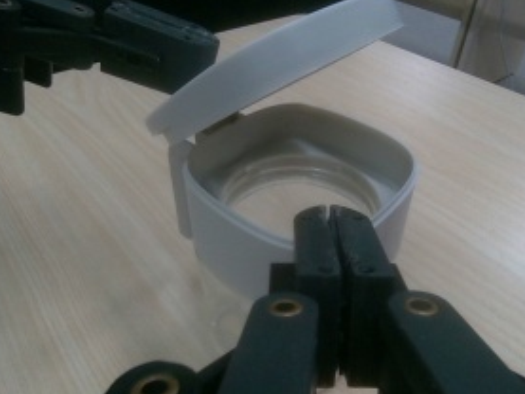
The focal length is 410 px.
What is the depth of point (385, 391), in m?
0.073
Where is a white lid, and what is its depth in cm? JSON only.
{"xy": [321, 36], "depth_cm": 10.4}
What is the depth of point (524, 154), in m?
0.344
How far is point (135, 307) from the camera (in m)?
0.222
